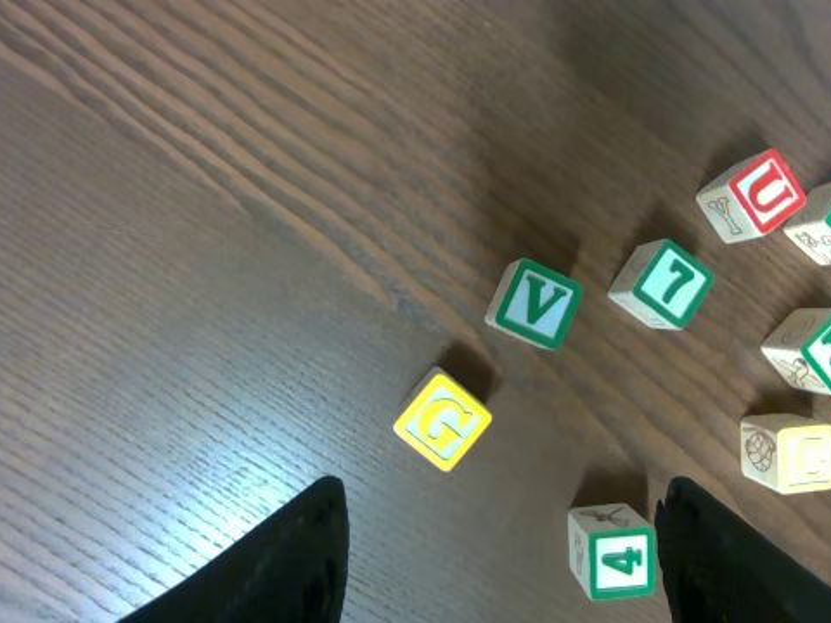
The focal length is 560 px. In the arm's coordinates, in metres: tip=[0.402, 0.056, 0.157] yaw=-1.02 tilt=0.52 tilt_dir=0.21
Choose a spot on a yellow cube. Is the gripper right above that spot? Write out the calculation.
Yellow cube: pixel (444, 423)
Going straight down, the gripper lands at: (433, 404)
Error right in the picture ≈ 0.005 m
Error up in the picture ≈ -0.008 m
Picture right, in the arm's axes = (cos(yaw), sin(yaw)) = (cos(-1.02), sin(-1.02)) = (0.523, -0.852)
Picture up, in the arm's axes = (-sin(yaw), cos(yaw)) = (0.852, 0.523)
Move = error right × picture right + error up × picture up = 0.005 × (0.523, -0.852) + (-0.008) × (0.852, 0.523) = (-0.004, -0.008) m
Goal = tip + move = (0.402, 0.056) + (-0.004, -0.008) = (0.398, 0.048) m
Distance to move = √((-0.004)² + (-0.008)²) = 0.009 m
Lined up (within 0.02 m)? 0.009 < 0.02, so yes
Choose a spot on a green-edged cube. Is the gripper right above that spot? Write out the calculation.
Green-edged cube: pixel (662, 284)
Going straight down, the gripper lands at: (433, 404)
Error right in the picture ≈ 0.098 m
Error up in the picture ≈ 0.050 m
Picture right, in the arm's axes = (cos(yaw), sin(yaw)) = (cos(-1.02), sin(-1.02)) = (0.523, -0.852)
Picture up, in the arm's axes = (-sin(yaw), cos(yaw)) = (0.852, 0.523)
Move = error right × picture right + error up × picture up = 0.098 × (0.523, -0.852) + 0.050 × (0.852, 0.523) = (0.094, -0.057) m
Goal = tip + move = (0.402, 0.056) + (0.094, -0.057) = (0.496, -0.001) m
Distance to move = √(0.094² + (-0.057)²) = 0.110 m
Lined up (within 0.02 m)? 0.110 ≥ 0.02, so no
